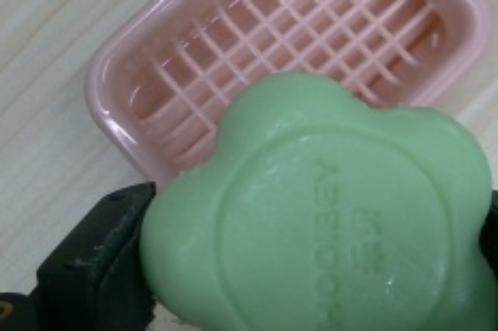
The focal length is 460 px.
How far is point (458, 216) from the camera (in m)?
0.077
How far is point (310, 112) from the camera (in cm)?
7.4
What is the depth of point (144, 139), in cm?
14.5
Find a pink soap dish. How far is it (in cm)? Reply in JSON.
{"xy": [351, 5], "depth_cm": 17.6}
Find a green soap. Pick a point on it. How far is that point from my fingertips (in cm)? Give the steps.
Where the fingertips would meet: at (309, 212), depth ≈ 11.2 cm
Green soap: at (313, 257), depth ≈ 7.3 cm
Forward = object depth - fingertip depth = 7.3 - 11.2 = -3.9 cm
Right of the fingertips ≈ -0.3 cm
Down from the fingertips ≈ 0.5 cm
Distance = sqrt(forward^2 + right^2 + down^2) = sqrt((-3.9)^2 + (-0.3)^2 + 0.5^2) = 3.9 cm
